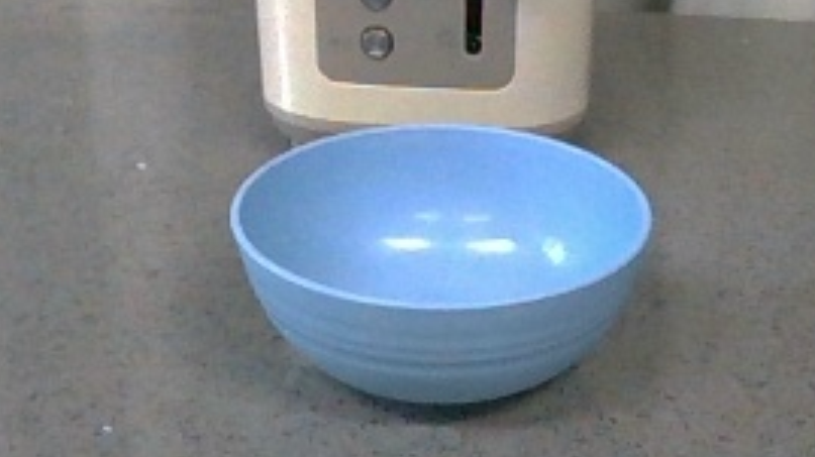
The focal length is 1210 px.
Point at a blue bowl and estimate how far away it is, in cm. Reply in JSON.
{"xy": [437, 261], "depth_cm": 45.4}
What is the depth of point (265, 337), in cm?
43.2
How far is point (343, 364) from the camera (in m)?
0.367
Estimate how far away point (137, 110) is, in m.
0.622
